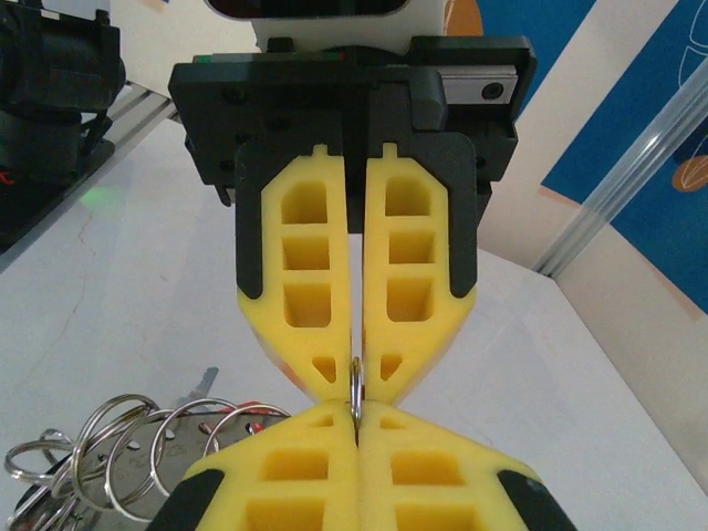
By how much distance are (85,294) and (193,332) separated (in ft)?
0.26

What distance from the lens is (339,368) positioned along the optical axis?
9.5cm

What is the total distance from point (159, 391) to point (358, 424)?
24.7 cm

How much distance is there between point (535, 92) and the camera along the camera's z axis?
0.67m

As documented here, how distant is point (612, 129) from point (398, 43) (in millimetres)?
738

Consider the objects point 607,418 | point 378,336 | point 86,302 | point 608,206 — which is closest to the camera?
point 378,336

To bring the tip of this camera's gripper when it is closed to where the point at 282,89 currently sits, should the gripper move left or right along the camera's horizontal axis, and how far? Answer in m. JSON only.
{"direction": "left", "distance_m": 0.019}

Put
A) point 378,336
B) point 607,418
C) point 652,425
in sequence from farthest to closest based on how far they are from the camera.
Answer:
point 652,425
point 607,418
point 378,336

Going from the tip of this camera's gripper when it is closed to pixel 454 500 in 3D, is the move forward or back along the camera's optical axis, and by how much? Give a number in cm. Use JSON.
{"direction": "back", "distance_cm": 3.6}

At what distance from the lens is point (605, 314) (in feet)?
2.34

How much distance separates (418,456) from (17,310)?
31.3 centimetres

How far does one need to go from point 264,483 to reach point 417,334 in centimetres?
4.8

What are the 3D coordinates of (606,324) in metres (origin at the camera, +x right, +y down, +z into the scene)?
(0.415, 0.097, 0.703)

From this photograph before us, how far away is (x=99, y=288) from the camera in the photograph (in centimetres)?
32.6

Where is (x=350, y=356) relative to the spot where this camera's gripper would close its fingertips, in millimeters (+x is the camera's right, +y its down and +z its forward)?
(-2, -14, 2)

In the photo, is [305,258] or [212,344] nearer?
[305,258]

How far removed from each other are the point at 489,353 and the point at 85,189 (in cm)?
45.6

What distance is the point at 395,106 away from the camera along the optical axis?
0.11 metres

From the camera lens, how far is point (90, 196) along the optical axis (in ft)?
1.32

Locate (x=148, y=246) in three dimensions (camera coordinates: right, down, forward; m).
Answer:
(-0.181, -0.017, 0.385)

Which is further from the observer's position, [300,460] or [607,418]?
[607,418]

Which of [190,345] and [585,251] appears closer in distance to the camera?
[190,345]

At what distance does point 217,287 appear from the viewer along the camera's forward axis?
0.39 metres

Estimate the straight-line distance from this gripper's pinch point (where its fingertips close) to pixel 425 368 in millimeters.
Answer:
20

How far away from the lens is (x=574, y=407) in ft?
1.62

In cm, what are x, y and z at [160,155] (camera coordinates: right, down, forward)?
(-22.9, -13.2, 51.8)

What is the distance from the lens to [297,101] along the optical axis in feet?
0.38
